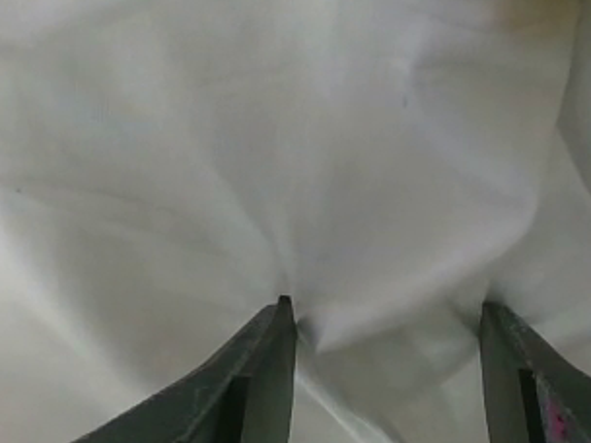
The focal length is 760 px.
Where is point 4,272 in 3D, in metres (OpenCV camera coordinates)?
(-0.056, 0.010, 0.156)

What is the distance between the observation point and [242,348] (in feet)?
0.393

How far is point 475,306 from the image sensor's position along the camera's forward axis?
5.59 inches

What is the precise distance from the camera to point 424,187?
0.132 metres

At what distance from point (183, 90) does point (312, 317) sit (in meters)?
0.049

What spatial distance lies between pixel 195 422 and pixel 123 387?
3.02 inches

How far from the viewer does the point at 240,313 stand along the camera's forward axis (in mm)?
154

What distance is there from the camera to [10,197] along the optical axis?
0.148 meters

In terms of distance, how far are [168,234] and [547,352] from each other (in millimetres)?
75

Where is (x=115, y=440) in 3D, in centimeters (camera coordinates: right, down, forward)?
(-2.0, 2.4, 8.7)

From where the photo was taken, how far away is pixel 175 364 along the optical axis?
0.158 m

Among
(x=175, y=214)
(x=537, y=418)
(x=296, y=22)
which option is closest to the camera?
(x=537, y=418)

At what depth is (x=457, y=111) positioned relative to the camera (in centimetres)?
12.5

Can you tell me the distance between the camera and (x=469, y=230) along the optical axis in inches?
5.25

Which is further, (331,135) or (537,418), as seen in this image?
(331,135)

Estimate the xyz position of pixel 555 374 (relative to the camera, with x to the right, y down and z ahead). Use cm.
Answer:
(3.6, 2.1, 10.1)

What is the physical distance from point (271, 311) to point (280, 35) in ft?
0.163

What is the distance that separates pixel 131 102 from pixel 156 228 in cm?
2.5

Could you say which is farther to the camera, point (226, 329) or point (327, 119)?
point (226, 329)

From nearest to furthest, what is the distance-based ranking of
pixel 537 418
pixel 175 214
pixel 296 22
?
pixel 537 418 → pixel 296 22 → pixel 175 214

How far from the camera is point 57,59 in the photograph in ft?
0.450

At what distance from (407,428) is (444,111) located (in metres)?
0.067
